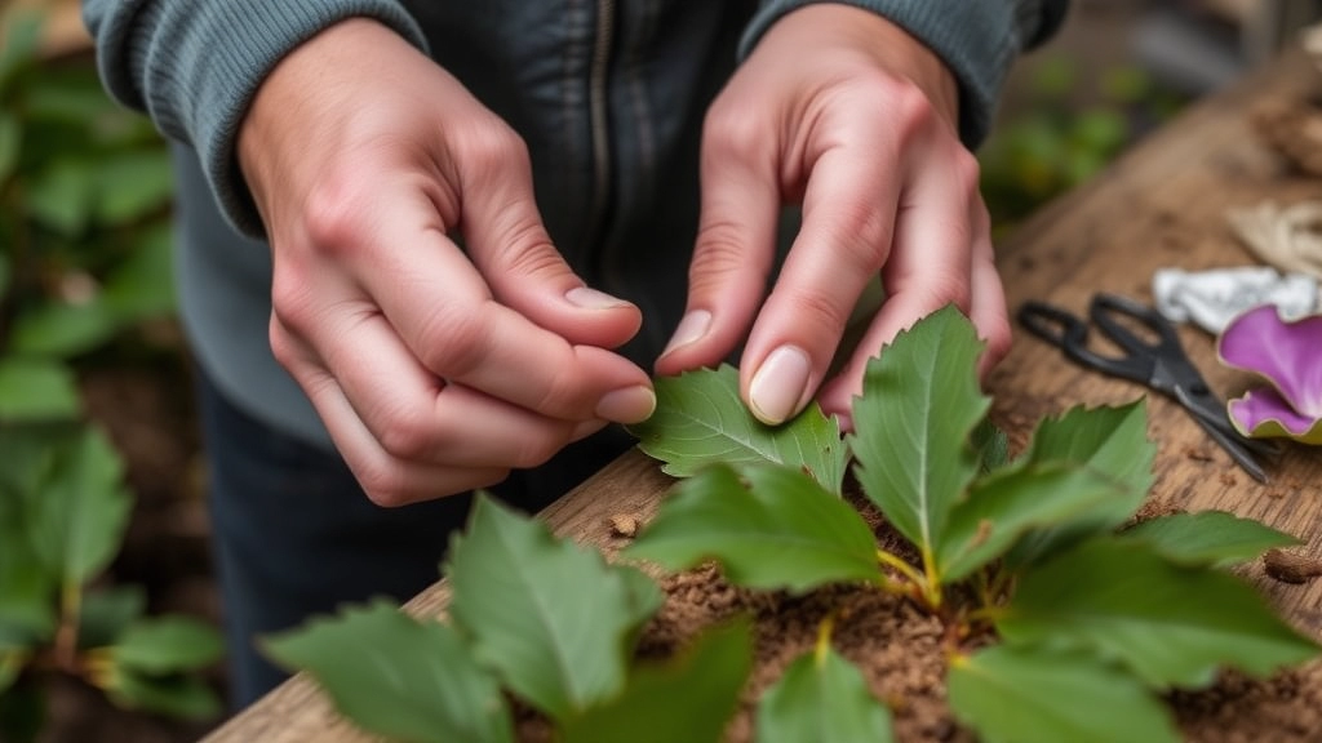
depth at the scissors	0.736m.
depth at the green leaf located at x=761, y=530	0.581m.
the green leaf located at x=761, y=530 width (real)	0.038m.
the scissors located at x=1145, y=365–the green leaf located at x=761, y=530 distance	0.229m.
